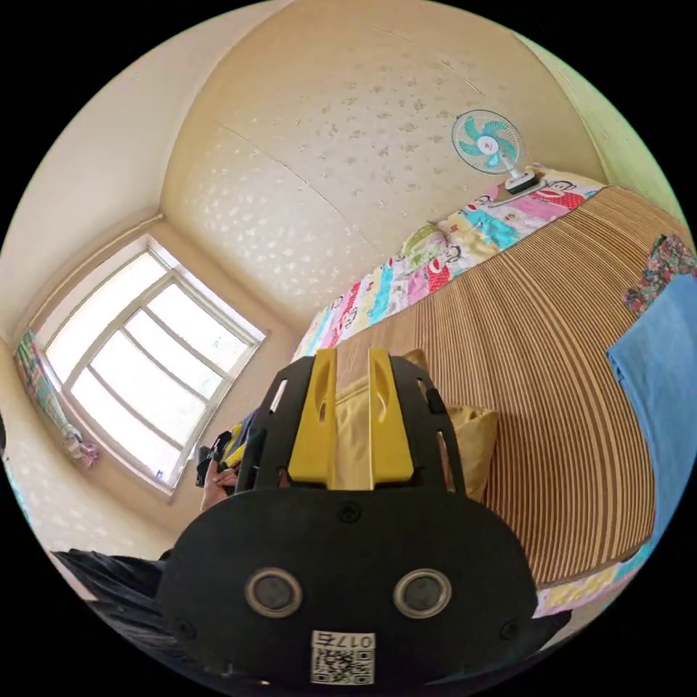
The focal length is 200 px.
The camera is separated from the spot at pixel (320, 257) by 1594mm.
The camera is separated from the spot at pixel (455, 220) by 989mm.
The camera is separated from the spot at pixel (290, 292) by 1962mm.
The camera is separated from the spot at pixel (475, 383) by 386mm.
